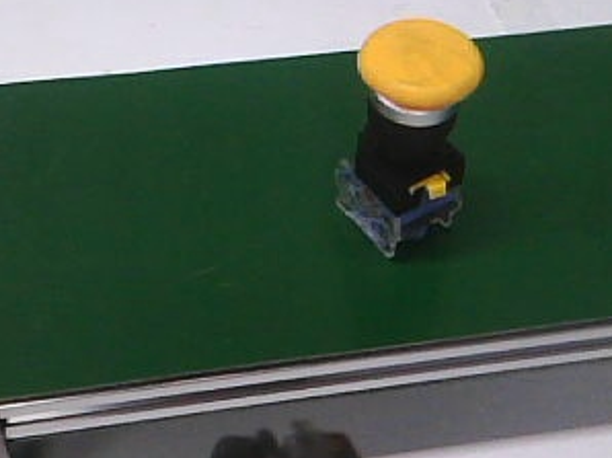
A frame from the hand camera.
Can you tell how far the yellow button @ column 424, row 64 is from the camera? 29.6 centimetres.
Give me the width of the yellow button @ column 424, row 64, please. 3.7 centimetres.
